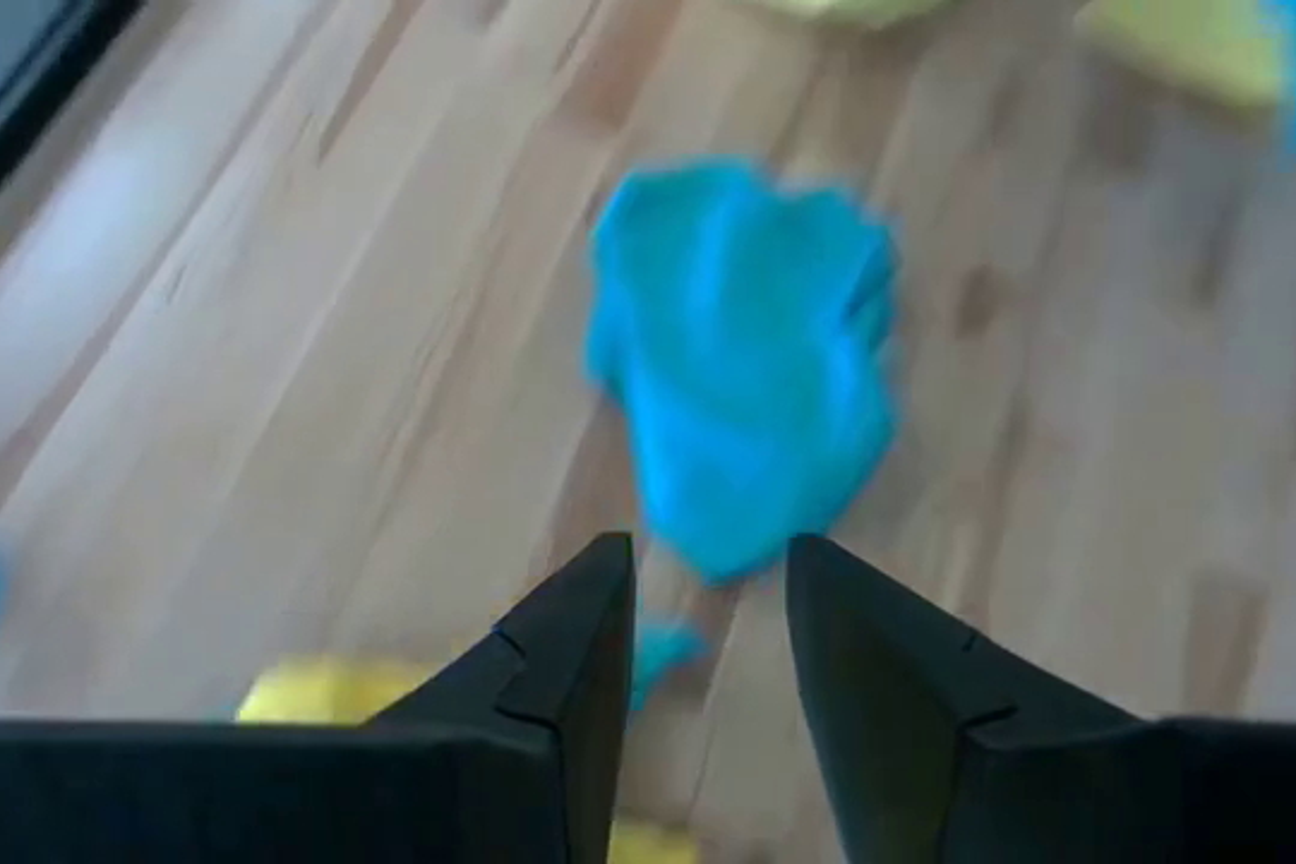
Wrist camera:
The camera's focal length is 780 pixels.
Question: If I push the yellow towel at (310, 692) from its left side, will it move toward the centre or away from the centre of the photo?
[A] away from the centre
[B] toward the centre
Answer: B

Question: If the camera turned away from the yellow towel at (310, 692) by mistake, from which edge of the view would the yellow towel at (310, 692) leave, left or right?
[A] left
[B] right
Answer: A

